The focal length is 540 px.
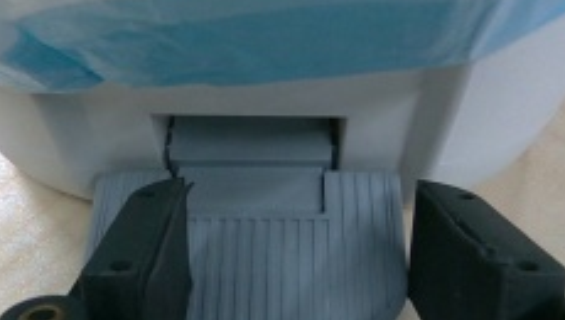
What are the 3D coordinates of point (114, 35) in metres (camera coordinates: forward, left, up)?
(0.069, 0.022, 0.016)

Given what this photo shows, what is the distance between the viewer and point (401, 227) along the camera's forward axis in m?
0.100

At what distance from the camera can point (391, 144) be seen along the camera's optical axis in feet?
0.321

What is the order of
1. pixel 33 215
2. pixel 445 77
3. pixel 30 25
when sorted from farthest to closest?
pixel 33 215 > pixel 445 77 > pixel 30 25

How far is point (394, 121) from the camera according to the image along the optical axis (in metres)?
0.108

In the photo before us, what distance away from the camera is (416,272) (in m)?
0.094

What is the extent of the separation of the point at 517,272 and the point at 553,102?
0.069 m

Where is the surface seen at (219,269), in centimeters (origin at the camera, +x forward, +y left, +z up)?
(9.5, 1.1, -2.0)

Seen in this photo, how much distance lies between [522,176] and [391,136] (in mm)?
63

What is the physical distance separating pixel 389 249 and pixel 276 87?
0.036 meters

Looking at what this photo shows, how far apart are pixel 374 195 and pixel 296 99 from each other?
2.6 cm

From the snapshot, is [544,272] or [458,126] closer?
[544,272]

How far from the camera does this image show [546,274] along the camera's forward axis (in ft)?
0.220

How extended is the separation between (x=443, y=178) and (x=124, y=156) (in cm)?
6.2

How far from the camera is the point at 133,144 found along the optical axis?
98mm

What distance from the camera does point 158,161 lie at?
10.2 cm

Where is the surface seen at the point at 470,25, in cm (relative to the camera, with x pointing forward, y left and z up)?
(7.3, -2.5, 1.8)

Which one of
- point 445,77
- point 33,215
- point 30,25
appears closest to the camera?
point 30,25

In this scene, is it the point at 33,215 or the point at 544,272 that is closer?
the point at 544,272

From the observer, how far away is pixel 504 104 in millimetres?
107

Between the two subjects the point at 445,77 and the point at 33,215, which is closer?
the point at 445,77

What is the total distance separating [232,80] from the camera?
0.272 ft

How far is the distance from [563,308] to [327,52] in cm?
4.6
